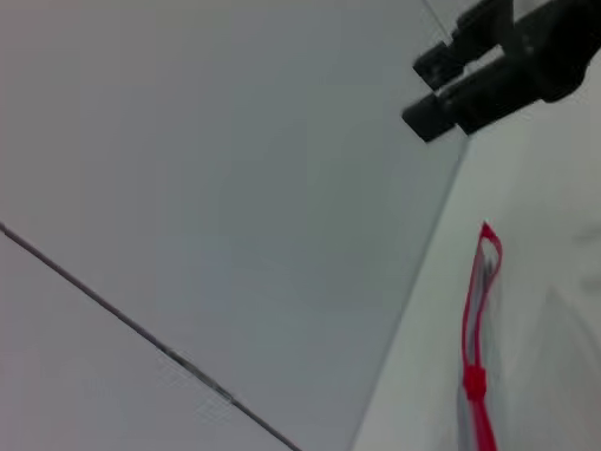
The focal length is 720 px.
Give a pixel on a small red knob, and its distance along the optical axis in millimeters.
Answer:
(472, 383), 465 millimeters

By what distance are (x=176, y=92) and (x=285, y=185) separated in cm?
10.6

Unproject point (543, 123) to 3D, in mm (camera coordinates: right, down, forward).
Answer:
(197, -83, 586)

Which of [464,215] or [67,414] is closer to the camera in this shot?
[67,414]

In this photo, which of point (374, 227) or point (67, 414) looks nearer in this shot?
point (67, 414)

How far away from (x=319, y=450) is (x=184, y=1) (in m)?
0.32

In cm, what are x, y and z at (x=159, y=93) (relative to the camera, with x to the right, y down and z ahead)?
(-8.6, -8.0, 43.9)

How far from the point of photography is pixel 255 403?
48.0 cm

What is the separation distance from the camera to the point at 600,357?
1.359 ft

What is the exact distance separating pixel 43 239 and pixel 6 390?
7.8cm

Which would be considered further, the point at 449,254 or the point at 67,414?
the point at 449,254

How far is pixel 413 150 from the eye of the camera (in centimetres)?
62.7

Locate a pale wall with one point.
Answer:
(167, 111)

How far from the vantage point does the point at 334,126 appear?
555 millimetres

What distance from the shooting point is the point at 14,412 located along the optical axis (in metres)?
0.37

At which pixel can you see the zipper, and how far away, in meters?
(475,325), 0.496 meters

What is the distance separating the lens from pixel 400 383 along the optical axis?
1.692ft

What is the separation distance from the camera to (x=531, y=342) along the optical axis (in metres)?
0.46

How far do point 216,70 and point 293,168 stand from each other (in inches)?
3.58

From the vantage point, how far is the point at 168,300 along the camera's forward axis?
1.425 feet
